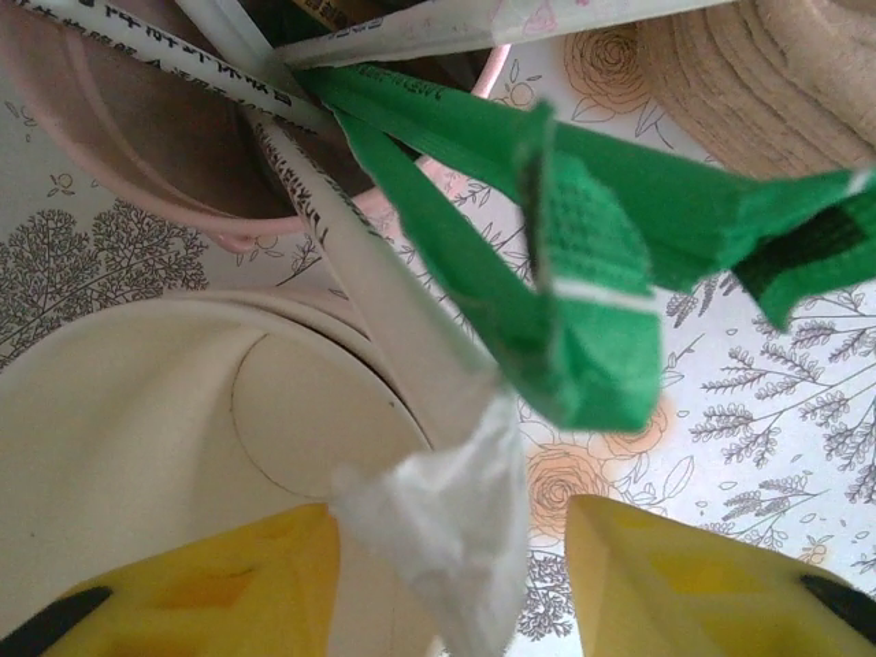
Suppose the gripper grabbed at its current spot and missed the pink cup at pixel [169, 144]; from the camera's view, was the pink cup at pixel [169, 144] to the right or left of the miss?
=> Left.
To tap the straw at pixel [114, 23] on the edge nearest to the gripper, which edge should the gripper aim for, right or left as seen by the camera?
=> Right.
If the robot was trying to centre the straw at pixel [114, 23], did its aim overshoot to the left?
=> No.
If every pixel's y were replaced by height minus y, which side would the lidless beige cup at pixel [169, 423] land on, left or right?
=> Left.
